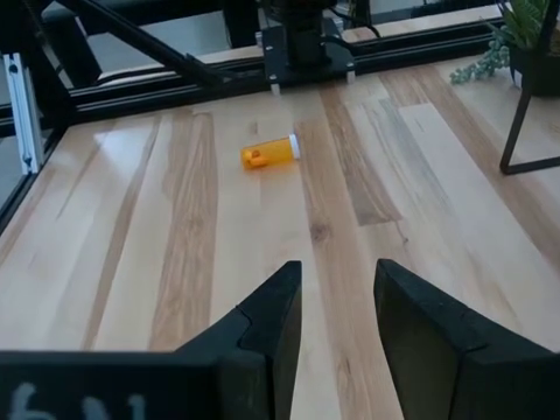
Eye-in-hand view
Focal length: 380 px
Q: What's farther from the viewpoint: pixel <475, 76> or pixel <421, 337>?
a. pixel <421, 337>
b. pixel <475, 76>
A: b
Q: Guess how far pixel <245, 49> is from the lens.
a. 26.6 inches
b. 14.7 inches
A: a
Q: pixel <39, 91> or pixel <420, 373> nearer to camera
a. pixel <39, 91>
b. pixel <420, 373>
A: b
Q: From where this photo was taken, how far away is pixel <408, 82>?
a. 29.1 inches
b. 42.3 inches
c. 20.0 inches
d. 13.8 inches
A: c
